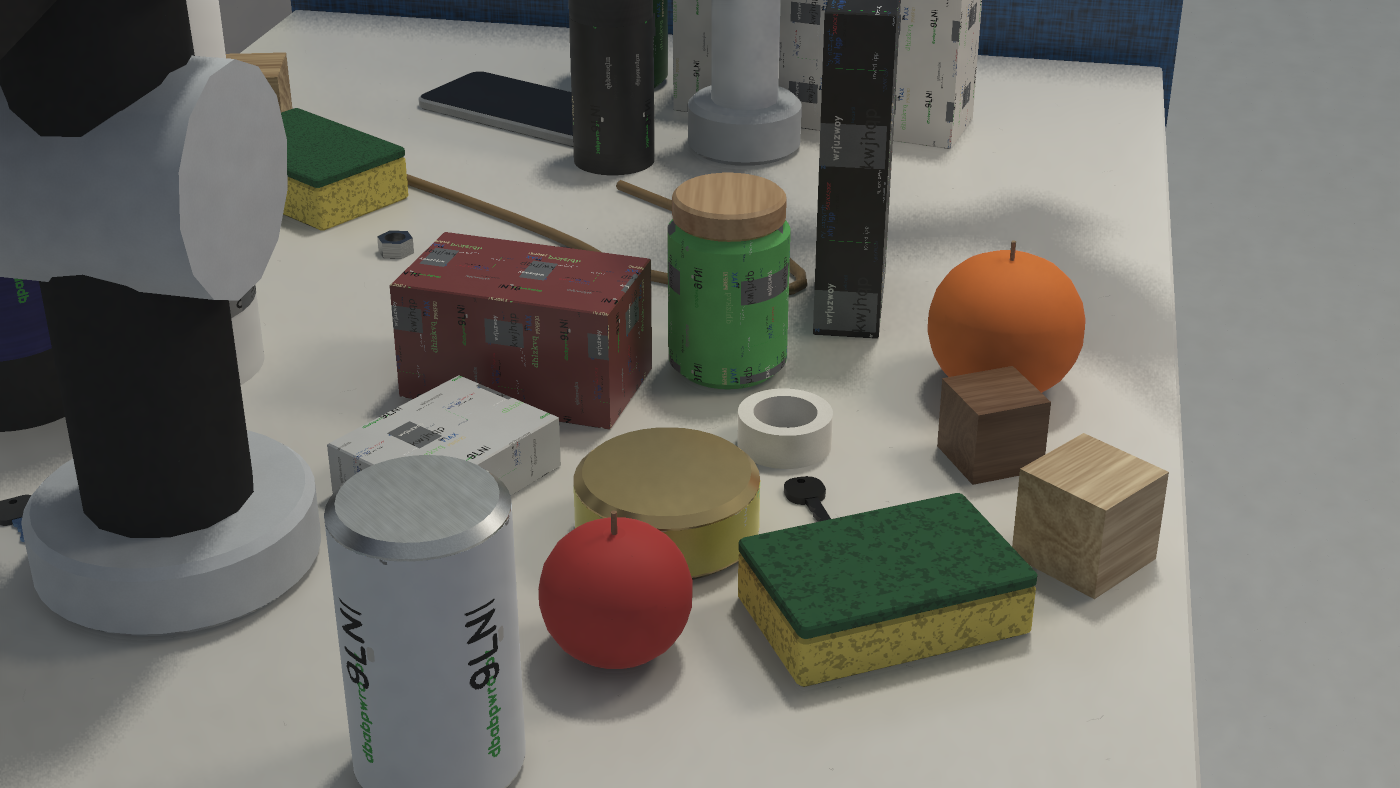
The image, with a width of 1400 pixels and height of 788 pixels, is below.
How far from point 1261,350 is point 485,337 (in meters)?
2.172

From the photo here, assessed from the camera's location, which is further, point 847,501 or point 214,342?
point 847,501

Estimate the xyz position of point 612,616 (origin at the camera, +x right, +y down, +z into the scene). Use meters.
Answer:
(-0.035, 0.088, 0.727)

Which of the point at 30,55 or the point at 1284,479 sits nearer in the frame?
the point at 30,55

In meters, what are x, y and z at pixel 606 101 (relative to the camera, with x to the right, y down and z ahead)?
(-0.061, -0.192, 1.201)

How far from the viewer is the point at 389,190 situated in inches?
46.28

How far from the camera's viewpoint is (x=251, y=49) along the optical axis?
4.764 ft

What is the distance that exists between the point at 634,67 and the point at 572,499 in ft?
1.360

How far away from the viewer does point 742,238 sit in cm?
92.4

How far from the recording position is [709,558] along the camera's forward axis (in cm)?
81.0

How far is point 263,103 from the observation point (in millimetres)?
746

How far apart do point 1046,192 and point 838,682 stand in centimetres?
54.2

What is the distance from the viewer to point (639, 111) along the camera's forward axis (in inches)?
47.72

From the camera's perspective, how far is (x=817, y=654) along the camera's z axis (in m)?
0.742

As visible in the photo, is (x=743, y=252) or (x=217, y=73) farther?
(x=743, y=252)

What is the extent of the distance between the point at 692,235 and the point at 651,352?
8.0 centimetres

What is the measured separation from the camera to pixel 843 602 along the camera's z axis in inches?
29.51
